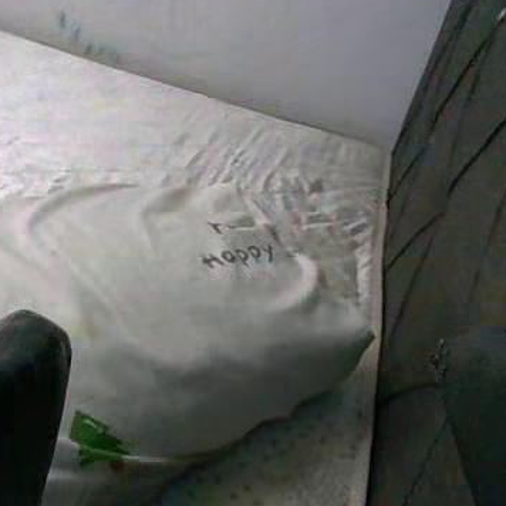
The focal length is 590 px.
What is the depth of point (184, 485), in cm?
48.1
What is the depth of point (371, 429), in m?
0.567
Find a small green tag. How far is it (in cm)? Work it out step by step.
Position in the image: (98, 445)
Opposite edges: (80, 455), (107, 428)
Size in pixels = √((107 − 80)² + (455 − 428)²) = 38 px
Actual size ≈ 2.3 cm
Depth = focal length × actual size / size in pixels = 590 × 2.3 / 38 = 35.7 cm
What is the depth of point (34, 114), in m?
1.010
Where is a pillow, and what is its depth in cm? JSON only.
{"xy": [202, 326], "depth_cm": 43.6}
